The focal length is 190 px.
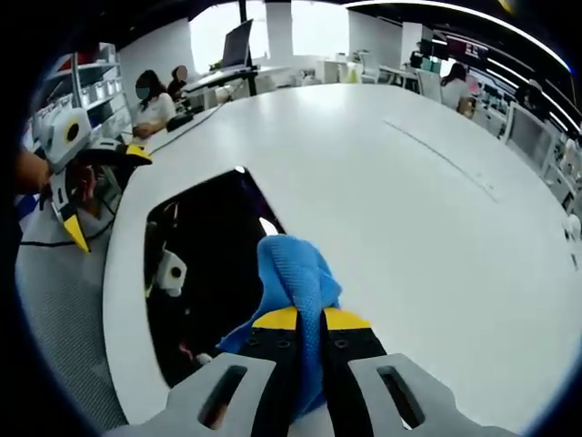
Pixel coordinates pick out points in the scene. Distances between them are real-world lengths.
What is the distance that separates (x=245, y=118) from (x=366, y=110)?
0.989 feet

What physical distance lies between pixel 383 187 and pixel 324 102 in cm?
37.8

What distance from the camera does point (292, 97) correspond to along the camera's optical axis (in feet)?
1.657

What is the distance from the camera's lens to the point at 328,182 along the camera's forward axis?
0.742ft

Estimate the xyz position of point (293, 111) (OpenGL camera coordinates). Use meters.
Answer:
(-0.023, 0.271, -0.410)

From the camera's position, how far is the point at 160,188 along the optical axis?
250 millimetres

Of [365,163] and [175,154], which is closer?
[365,163]

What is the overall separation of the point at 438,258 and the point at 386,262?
0.199 ft

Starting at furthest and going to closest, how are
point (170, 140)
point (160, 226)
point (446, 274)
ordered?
1. point (170, 140)
2. point (160, 226)
3. point (446, 274)

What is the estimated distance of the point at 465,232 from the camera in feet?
0.551

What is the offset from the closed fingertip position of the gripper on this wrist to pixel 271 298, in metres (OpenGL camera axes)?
(-0.031, 0.008, 0.012)

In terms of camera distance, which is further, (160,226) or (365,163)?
(365,163)

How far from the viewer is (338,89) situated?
1.917 ft

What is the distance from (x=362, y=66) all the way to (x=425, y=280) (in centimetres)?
385.9

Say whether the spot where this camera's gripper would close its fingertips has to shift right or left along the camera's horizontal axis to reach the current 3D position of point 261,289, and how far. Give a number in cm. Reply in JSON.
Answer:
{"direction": "left", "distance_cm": 4.4}

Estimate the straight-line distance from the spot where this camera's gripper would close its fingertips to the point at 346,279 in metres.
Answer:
0.035

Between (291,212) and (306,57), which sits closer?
(291,212)

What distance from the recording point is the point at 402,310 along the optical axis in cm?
12.7

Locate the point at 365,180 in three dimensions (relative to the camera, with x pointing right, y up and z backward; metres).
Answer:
(0.078, 0.053, -0.226)

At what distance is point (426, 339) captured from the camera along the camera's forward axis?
108 mm

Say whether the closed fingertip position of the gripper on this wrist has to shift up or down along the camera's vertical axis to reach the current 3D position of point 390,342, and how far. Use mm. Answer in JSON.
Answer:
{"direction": "down", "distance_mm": 34}

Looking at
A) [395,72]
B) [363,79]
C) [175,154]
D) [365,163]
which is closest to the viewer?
[365,163]

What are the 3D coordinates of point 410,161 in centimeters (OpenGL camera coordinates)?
(16.9, 9.7, -25.7)

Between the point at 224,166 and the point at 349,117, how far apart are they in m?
0.286

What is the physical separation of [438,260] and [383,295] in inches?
2.86

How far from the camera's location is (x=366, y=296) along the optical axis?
0.139m

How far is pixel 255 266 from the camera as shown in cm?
15.7
